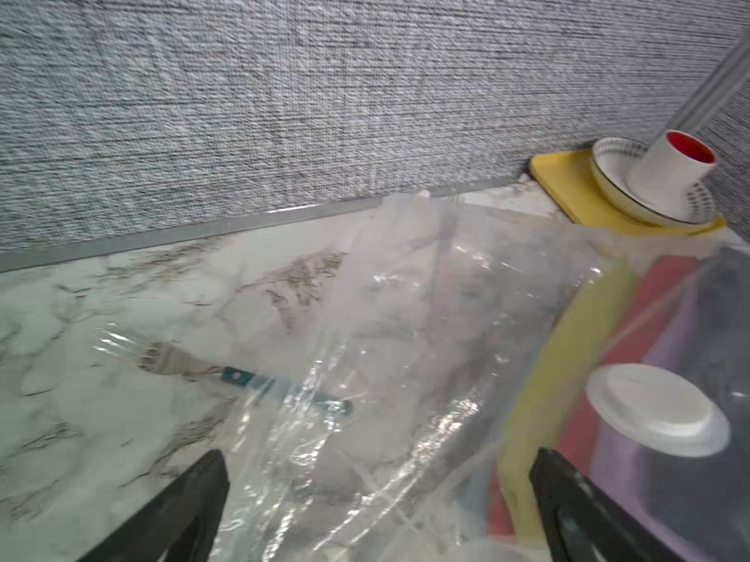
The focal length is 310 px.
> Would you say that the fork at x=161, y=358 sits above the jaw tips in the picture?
Yes.
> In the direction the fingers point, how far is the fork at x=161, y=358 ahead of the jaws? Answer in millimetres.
Approximately 150 millimetres.
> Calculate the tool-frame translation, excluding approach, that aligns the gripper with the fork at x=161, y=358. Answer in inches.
You'd move 7.2 inches to the left and 3.3 inches down.
